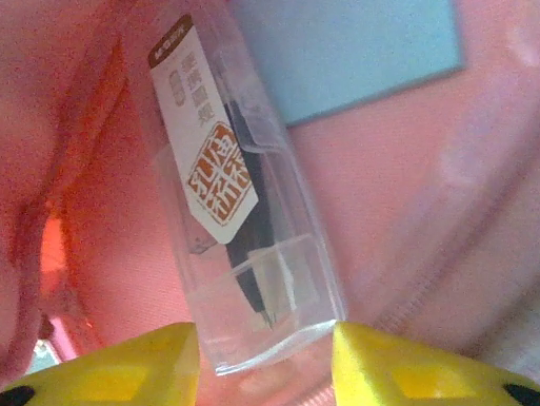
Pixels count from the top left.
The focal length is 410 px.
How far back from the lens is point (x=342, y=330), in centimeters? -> 8.5 centimeters.
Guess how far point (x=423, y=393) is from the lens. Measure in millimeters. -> 74 millimeters.
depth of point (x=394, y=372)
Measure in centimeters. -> 7.1 centimeters.
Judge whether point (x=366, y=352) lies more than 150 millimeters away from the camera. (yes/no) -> No.
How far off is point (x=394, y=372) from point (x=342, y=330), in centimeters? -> 1.6 centimeters.
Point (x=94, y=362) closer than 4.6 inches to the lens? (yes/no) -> Yes.
